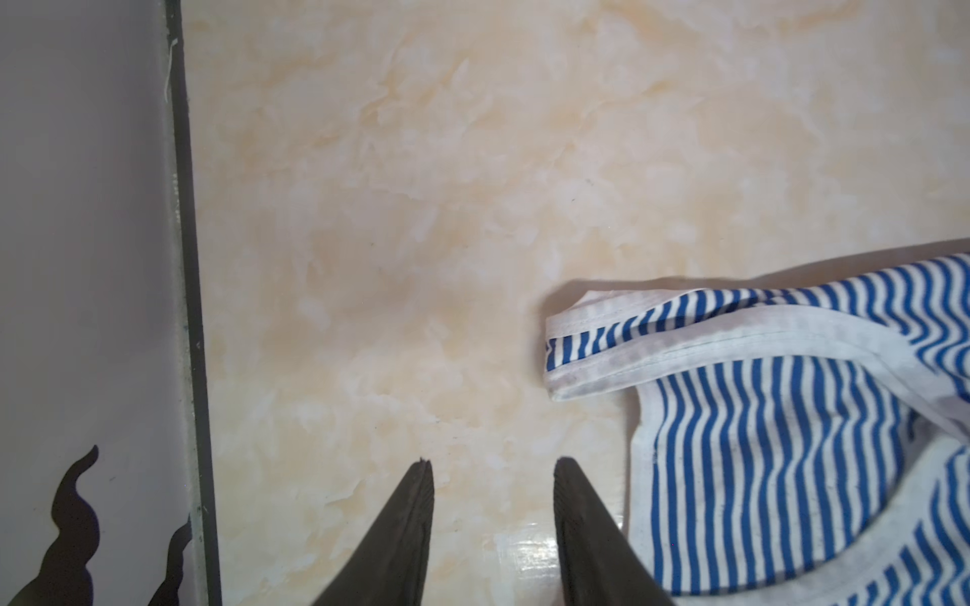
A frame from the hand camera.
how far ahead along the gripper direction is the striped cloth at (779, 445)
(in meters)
0.06 meters
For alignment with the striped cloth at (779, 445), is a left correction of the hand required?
no
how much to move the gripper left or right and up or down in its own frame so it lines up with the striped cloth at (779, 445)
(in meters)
right 0.15 meters, then down 0.06 meters
